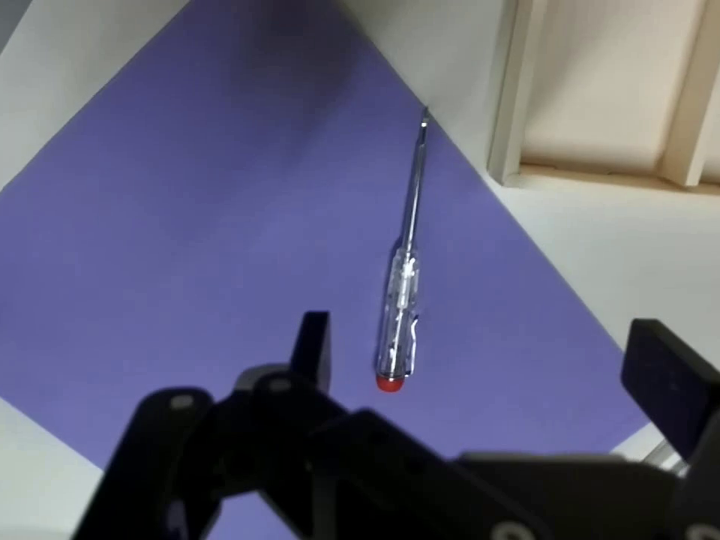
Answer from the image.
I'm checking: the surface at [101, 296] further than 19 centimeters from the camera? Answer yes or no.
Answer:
yes
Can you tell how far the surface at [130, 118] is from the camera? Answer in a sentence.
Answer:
The camera is separated from the surface at [130, 118] by 25.1 centimeters.
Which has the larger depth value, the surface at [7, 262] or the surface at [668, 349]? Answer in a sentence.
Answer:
Of the surface at [7, 262] and the surface at [668, 349], the more remote from the camera is the surface at [7, 262].
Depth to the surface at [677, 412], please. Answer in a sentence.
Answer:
The photo places the surface at [677, 412] at a depth of 13.0 centimeters.
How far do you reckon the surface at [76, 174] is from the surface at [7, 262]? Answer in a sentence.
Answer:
The estimated distance from the surface at [7, 262] to the surface at [76, 174] is 5.8 centimeters.
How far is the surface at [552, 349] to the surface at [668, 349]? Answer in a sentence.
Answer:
The distance separating the surface at [552, 349] and the surface at [668, 349] is roughly 17.0 centimeters.
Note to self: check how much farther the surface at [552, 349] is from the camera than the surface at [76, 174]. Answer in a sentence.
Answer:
The difference in camera distance, the surface at [552, 349] minus the surface at [76, 174], is 4.2 centimeters.
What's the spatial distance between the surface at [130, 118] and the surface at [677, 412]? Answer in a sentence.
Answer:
As the crow flies, the surface at [130, 118] to the surface at [677, 412] is 24.0 centimeters.
